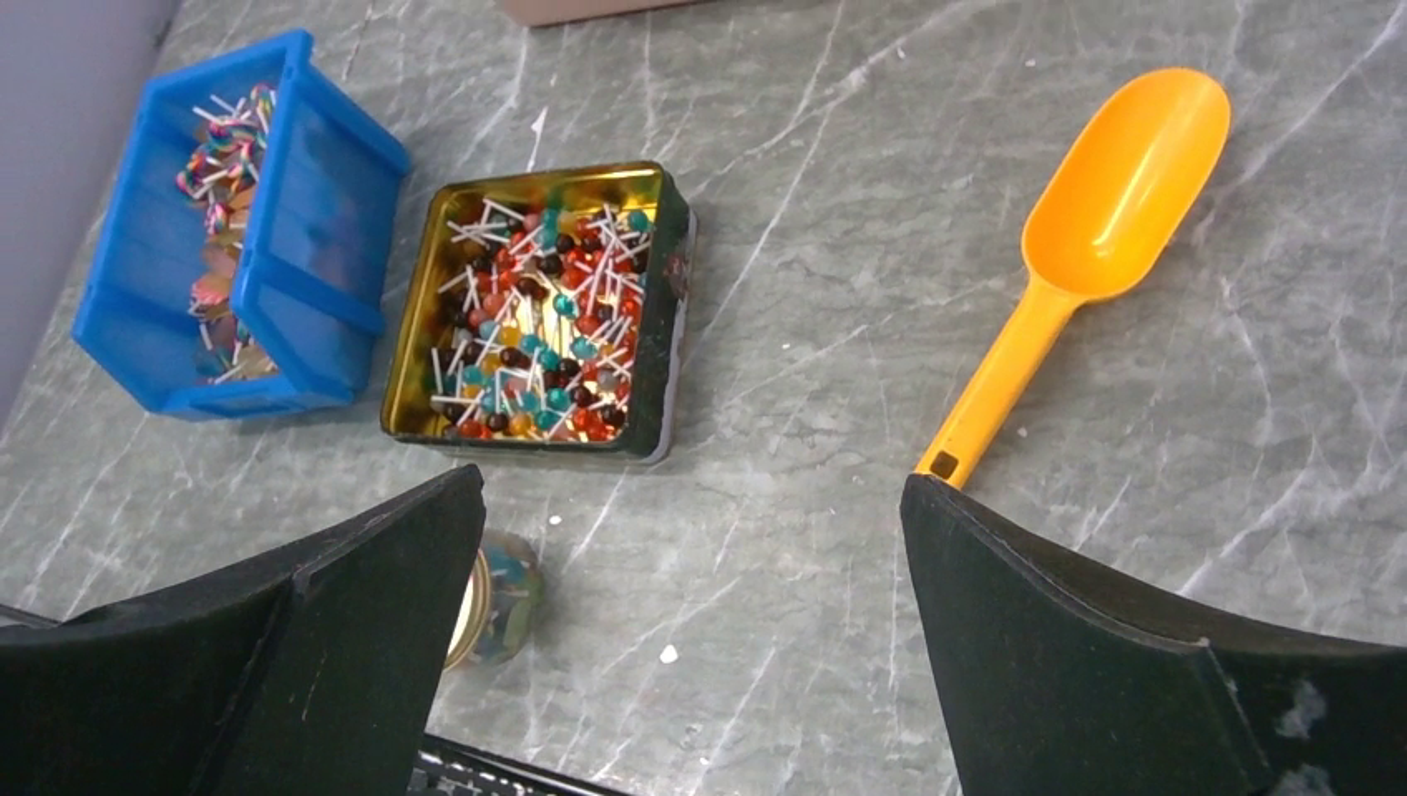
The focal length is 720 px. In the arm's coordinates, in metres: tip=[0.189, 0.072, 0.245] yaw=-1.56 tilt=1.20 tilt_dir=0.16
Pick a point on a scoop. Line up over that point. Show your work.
Scoop: at (1140, 158)
Spot straight below the gripper: (873, 565)
Gap right in the image ≈ 0.142 m
Gap up in the image ≈ 0.178 m
Image right, in the arm's axes = (cos(yaw), sin(yaw)) = (cos(-1.56), sin(-1.56)) = (0.011, -1.000)
Image up, in the arm's axes = (-sin(yaw), cos(yaw)) = (1.000, 0.011)
Move = gap right * image right + gap up * image up = 0.142 * (0.011, -1.000) + 0.178 * (1.000, 0.011) = (0.180, -0.140) m
Goal = tip + move = (0.189, 0.072) + (0.180, -0.140) = (0.369, -0.068) m
Length of the move = sqrt(0.180^2 + (-0.140)^2) = 0.228 m
Lined up before the move (within 0.02 m)? 0.228 >= 0.02, so no
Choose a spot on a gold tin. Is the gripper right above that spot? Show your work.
Gold tin: at (632, 186)
Spot straight below the gripper: (873, 565)
Gap right in the image ≈ -0.124 m
Gap up in the image ≈ 0.223 m
Image right, in the arm's axes = (cos(yaw), sin(yaw)) = (cos(-1.56), sin(-1.56)) = (0.011, -1.000)
Image up, in the arm's axes = (-sin(yaw), cos(yaw)) = (1.000, 0.011)
Move = gap right * image right + gap up * image up = -0.124 * (0.011, -1.000) + 0.223 * (1.000, 0.011) = (0.222, 0.126) m
Goal = tip + move = (0.189, 0.072) + (0.222, 0.126) = (0.411, 0.198) m
Length of the move = sqrt(0.222^2 + 0.126^2) = 0.255 m
Lined up (within 0.02 m)? 0.255 >= 0.02, so no
